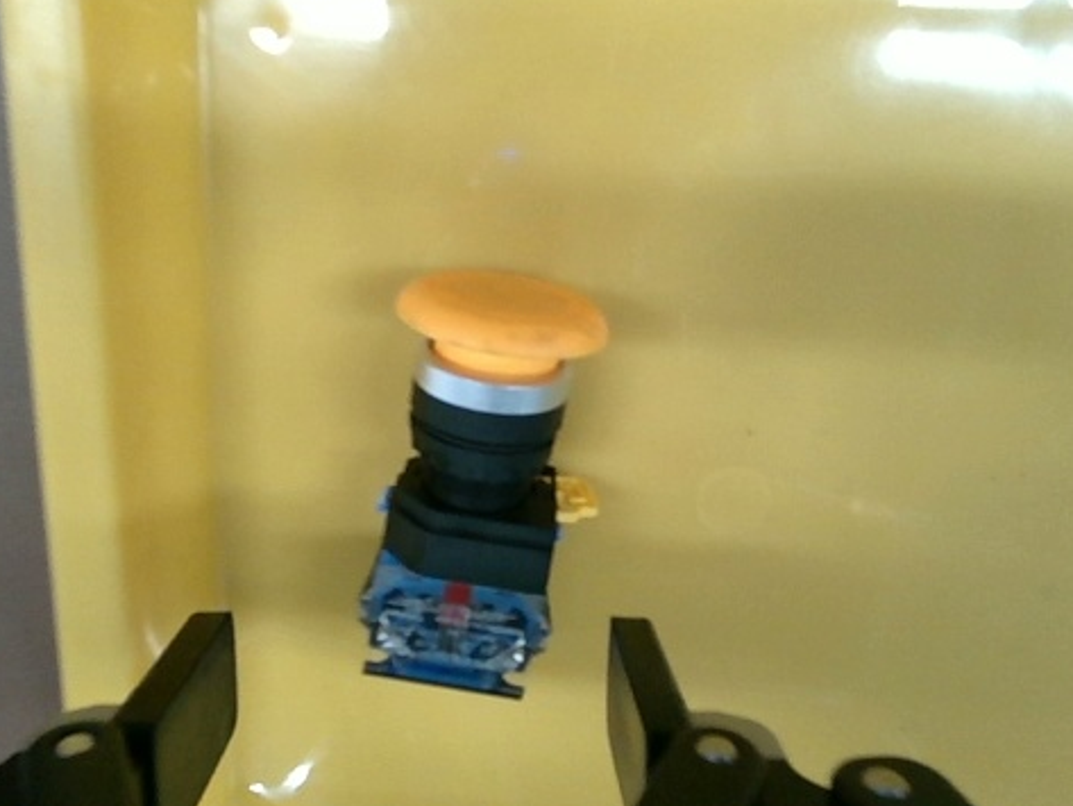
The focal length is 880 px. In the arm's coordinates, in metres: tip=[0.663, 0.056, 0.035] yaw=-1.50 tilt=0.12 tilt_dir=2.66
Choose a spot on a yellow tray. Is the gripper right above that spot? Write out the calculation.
Yellow tray: pixel (820, 76)
Where the gripper would land: (429, 641)
Offset right in the image: about 0.075 m
Offset up in the image: about 0.105 m
Image right, in the arm's axes = (cos(yaw), sin(yaw)) = (cos(-1.50), sin(-1.50)) = (0.071, -0.997)
Image up, in the arm's axes = (-sin(yaw), cos(yaw)) = (0.997, 0.071)
Move = offset right * image right + offset up * image up = 0.075 * (0.071, -0.997) + 0.105 * (0.997, 0.071) = (0.110, -0.067) m
New position = tip + move = (0.663, 0.056) + (0.110, -0.067) = (0.773, -0.011) m
Length of the move = sqrt(0.110^2 + (-0.067)^2) = 0.129 m
Lined up (within 0.02 m)? 0.129 >= 0.02, so no
